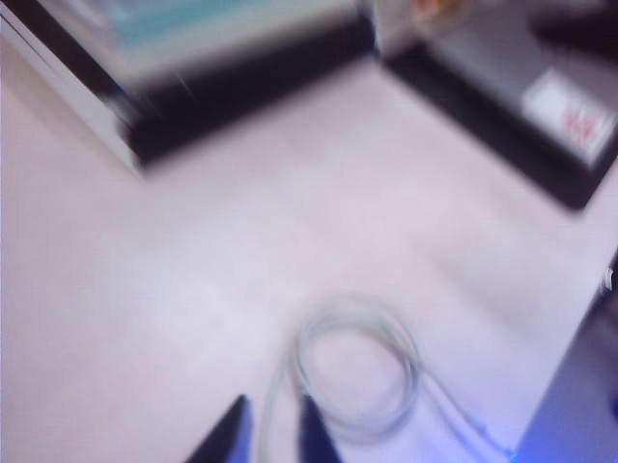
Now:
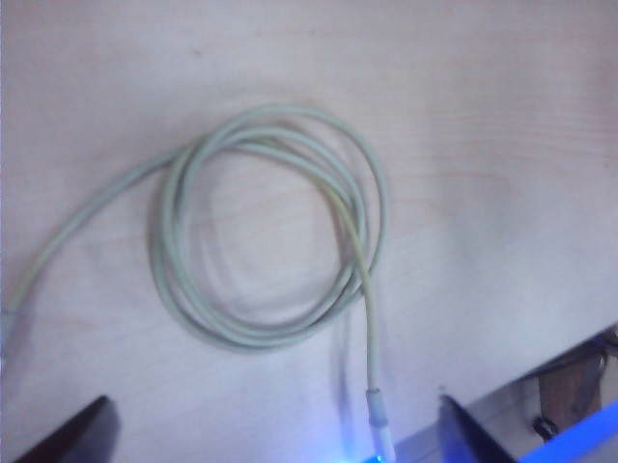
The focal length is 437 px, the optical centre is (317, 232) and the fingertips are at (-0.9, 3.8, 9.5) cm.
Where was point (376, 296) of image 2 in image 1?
[432, 366]
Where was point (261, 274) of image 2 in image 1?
[363, 392]
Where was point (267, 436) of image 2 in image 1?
out of view
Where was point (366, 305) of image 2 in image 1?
[429, 375]
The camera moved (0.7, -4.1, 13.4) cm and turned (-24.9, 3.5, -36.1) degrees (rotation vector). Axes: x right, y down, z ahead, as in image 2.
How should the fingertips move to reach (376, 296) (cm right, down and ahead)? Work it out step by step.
Same point in image 1: (432, 366)
Lens distortion: small
Without the rotation = (432, 366) rotated by (24.9, -3.5, 36.1) degrees = (362, 214)
Parallax in y = 214 - 296 = -82 px
Pixels from centre = 214 - 232 = -18 px
Depth = (focal length × move down - pixels from centre × move ahead) / parallax = (437 × (-4.1) - (-18) × 13.4) / (-82) = (-1791.7 - (-241.2)) / (-82) = -1550.5 / (-82) = 18.9 cm
Right of the camera = (x - centre x) × depth / focal length = (376 - 317) × 18.9 / 437 = 2.6 cm
Down from the camera = (y - centre y) × depth / focal length = (296 - 232) × 18.9 / 437 = 2.8 cm
From the fingertips = (right, down, depth) - fingertips = (2.6, 2.8, 18.9) - (-0.9, 3.8, 9.5) = (3.5, -1.0, 9.4) cm
Between the fingers? no
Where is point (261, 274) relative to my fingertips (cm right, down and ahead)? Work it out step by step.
Same point in image 1: (363, 392)
Lens distortion: small
Without the rotation = (363, 392) rotated by (24.9, -3.5, 36.1) degrees = (295, 196)
Parallax in y = 196 - 274 = -78 px
Pixels from centre = 196 - 232 = -36 px
Depth = (focal length × move down - pixels from centre × move ahead) / parallax = (437 × (-4.1) - (-36) × 13.4) / (-78) = (-1791.7 - (-482.4)) / (-78) = -1309.3 / (-78) = 16.8 cm
Right of the camera = (x - centre x) × depth / focal length = (261 - 317) × 16.8 / 437 = -2.2 cm
Down from the camera = (y - centre y) × depth / focal length = (274 - 232) × 16.8 / 437 = 1.6 cm
From the fingertips = (right, down, depth) - fingertips = (-2.2, 1.6, 16.8) - (-0.9, 3.8, 9.5) = (-1.3, -2.2, 7.3) cm
Between the fingers? no
